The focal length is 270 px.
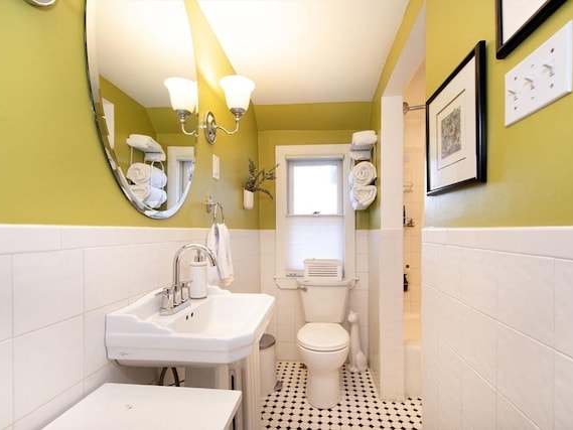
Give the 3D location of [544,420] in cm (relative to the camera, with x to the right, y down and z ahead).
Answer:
(50, 40, 49)

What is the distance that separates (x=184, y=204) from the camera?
1222 mm

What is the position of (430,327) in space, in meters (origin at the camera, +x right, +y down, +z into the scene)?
(0.55, 0.43, 1.00)

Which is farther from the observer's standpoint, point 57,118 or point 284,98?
point 284,98

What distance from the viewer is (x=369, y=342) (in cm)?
228

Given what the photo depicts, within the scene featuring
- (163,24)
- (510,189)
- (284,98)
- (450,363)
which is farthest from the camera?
(284,98)

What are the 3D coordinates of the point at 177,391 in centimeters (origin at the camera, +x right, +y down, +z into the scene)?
(-28, 46, 71)

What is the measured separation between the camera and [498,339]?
24.2 inches

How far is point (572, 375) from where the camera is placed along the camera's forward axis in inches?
17.1

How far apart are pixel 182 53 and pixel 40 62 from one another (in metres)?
0.70

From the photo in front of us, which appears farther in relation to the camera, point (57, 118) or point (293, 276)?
point (293, 276)

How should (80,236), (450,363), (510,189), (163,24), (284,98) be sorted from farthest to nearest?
(284,98) > (163,24) > (450,363) > (80,236) > (510,189)

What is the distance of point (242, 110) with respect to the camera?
1.56 metres

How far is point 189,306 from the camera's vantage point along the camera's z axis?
1045 millimetres

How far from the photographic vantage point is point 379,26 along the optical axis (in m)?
1.48

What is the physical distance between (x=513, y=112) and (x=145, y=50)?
1189 mm

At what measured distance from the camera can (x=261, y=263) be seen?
2.54m

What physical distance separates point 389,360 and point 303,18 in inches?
87.4

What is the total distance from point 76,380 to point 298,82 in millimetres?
2069

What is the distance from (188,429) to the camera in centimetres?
57

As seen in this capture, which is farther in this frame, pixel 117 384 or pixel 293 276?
pixel 293 276

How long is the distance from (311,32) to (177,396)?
178 cm

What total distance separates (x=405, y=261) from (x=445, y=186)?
6.05ft
